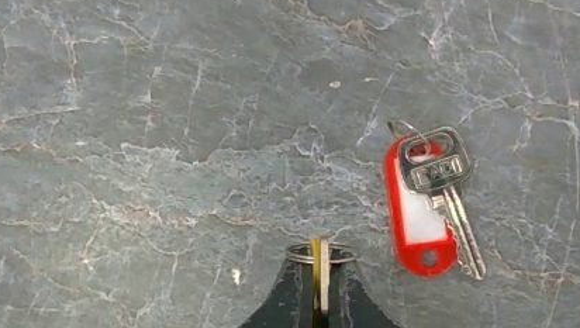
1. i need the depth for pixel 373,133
21.3 cm
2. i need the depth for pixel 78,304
20.9 cm
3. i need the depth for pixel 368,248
20.7 cm
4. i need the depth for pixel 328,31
22.0 cm
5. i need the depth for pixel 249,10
22.2 cm
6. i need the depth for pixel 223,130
21.6 cm
